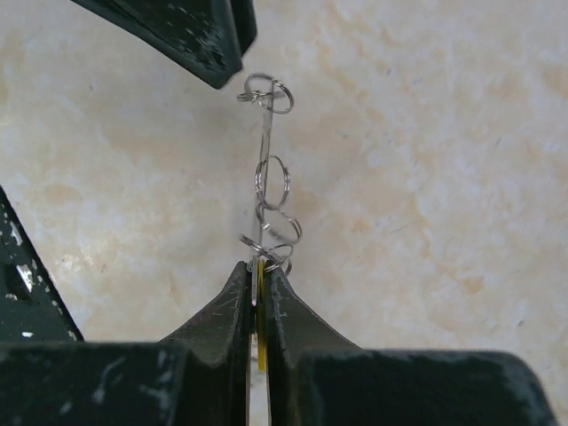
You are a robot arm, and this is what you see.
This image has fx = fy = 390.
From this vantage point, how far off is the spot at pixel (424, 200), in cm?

Approximately 31.5 centimetres.

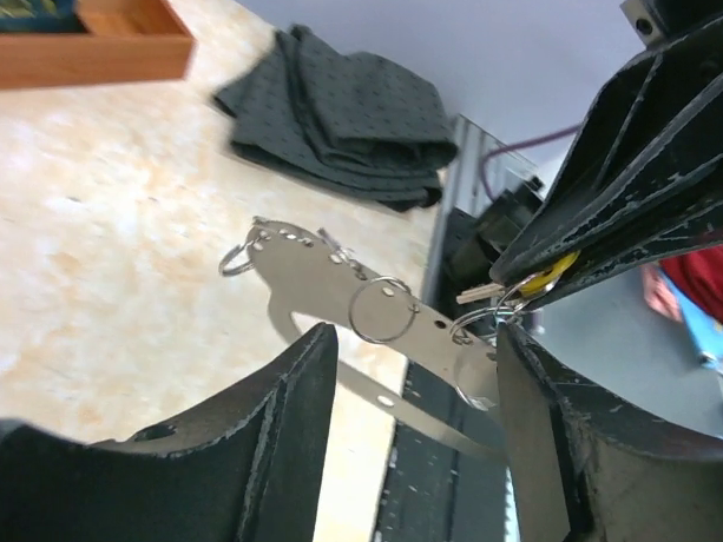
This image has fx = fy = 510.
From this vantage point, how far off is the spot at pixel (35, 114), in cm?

Approximately 43.8 centimetres.

